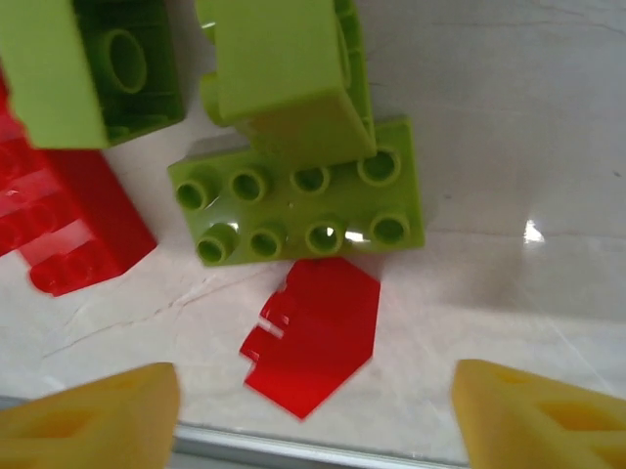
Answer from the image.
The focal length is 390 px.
1. I want to know how far the red brick seen at (313, 337) is from the camera. Report lengths in cm. Roughly is fine. Answer in JSON.
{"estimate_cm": 9}
2. Distance of the lime plate seen at (303, 210) from the lens, in cm? Roughly is fine. Answer in JSON.
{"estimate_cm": 10}
3. What is the distance between the camera and the point at (159, 25), in cm? Roughly is fine. Answer in JSON.
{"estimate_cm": 9}
